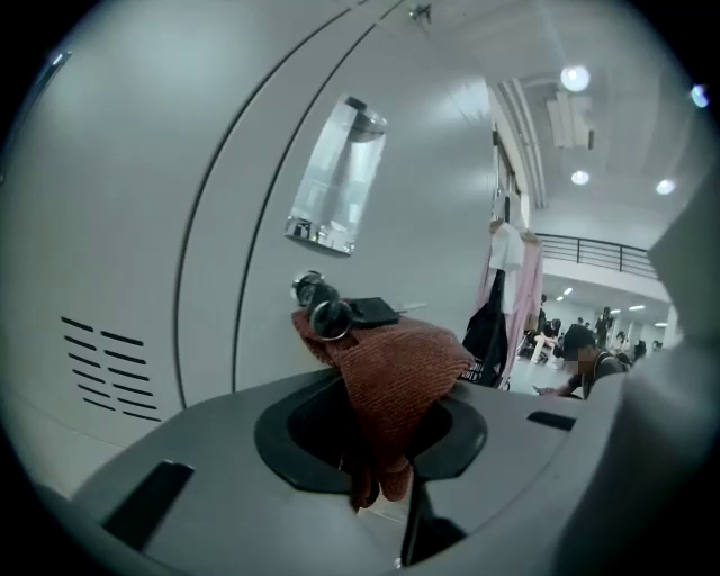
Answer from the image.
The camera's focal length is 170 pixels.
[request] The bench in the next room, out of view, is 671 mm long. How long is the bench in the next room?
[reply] The bench is 671 mm long.
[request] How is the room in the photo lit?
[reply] Brightly, by ceiling lights
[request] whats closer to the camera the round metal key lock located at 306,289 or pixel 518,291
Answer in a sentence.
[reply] I'd say the round metal key lock located at 306,289.
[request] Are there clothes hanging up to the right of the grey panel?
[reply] Yes, some clothes are hanging there.
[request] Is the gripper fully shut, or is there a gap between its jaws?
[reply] Partly open, with a gap
